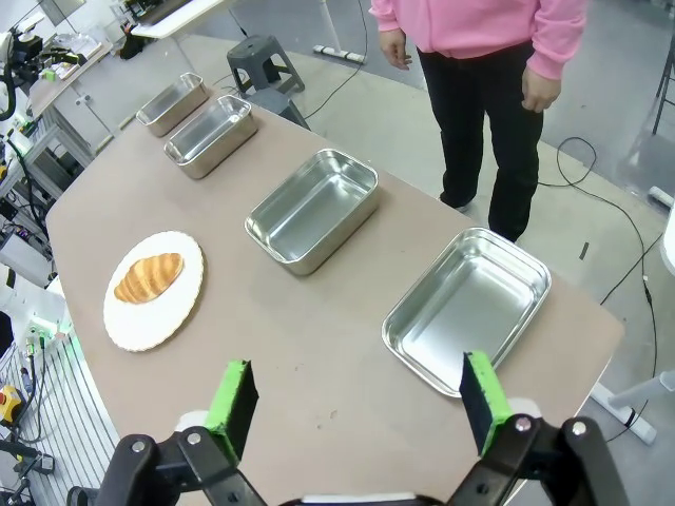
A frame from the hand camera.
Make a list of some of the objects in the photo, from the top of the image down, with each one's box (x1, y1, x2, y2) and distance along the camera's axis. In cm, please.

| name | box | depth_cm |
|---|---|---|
| gray plastic stool | [227, 35, 305, 96] | 195.7 |
| shallow metal tray | [136, 73, 208, 137] | 79.6 |
| gray plastic stool | [247, 89, 310, 130] | 157.5 |
| shallow metal tray | [165, 95, 257, 179] | 76.3 |
| shallow metal tray | [245, 149, 379, 275] | 59.1 |
| shallow metal tray | [383, 228, 552, 396] | 45.5 |
| white plate | [103, 231, 204, 351] | 56.2 |
| croissant | [114, 253, 184, 304] | 56.4 |

